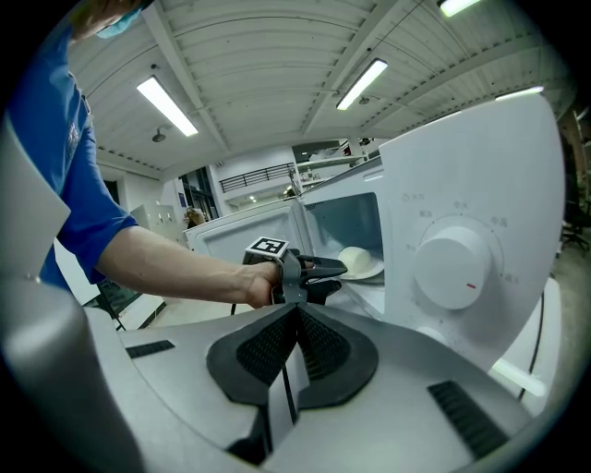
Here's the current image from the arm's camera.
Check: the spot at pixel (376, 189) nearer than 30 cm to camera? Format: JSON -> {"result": true}
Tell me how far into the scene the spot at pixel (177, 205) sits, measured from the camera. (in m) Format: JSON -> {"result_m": 3.097}
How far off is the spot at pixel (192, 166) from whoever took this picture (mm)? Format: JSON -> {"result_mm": 2614}
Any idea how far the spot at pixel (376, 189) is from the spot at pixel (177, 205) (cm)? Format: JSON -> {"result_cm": 453.8}
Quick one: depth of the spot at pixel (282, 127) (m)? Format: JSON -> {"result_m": 2.668}
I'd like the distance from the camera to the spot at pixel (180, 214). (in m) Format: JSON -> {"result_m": 3.133}
